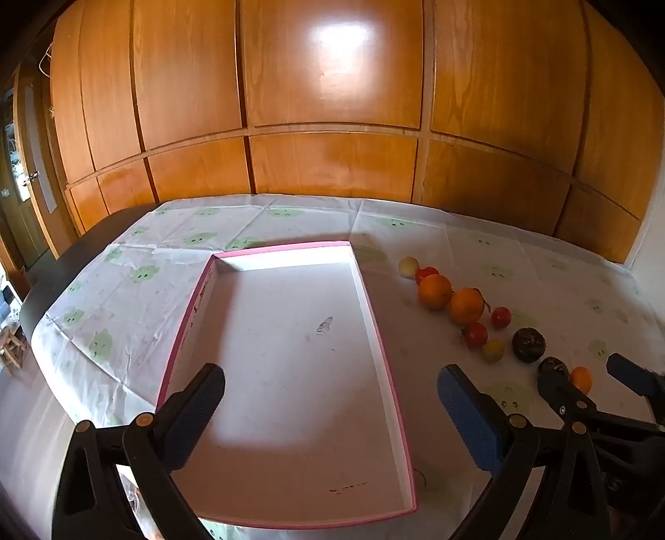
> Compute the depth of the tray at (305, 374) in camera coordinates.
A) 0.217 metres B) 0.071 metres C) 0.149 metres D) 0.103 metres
A
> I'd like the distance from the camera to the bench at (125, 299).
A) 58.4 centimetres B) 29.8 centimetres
B
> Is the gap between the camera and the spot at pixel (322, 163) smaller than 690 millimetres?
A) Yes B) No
A
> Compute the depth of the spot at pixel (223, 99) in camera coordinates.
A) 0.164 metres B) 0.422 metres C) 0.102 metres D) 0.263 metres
B
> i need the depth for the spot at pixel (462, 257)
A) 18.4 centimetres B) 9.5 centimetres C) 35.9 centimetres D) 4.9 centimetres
C
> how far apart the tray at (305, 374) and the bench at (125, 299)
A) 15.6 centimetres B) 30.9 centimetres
B
